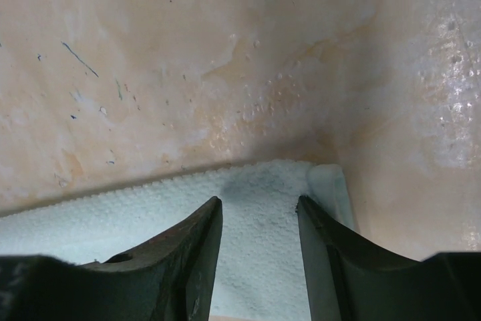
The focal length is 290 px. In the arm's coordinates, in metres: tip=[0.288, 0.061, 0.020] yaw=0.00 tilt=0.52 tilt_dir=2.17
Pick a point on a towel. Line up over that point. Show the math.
Towel: pixel (79, 231)
Where the gripper would land: (266, 195)
Gap right in the image ~ -0.150 m
Gap up in the image ~ -0.060 m
Image right, in the arm's axes = (cos(yaw), sin(yaw)) = (cos(0.00), sin(0.00)) = (1.000, 0.000)
Image up, in the arm's axes = (-sin(yaw), cos(yaw)) = (0.000, 1.000)
Move = gap right * image right + gap up * image up = -0.150 * (1.000, 0.000) + (-0.060) * (0.000, 1.000) = (-0.150, -0.060) m
New position = tip + move = (0.288, 0.061) + (-0.150, -0.060) = (0.138, 0.001) m
Distance to move = sqrt((-0.150)**2 + (-0.060)**2) = 0.162 m
Already lined up (within 0.02 m)? 0.162 >= 0.02, so no
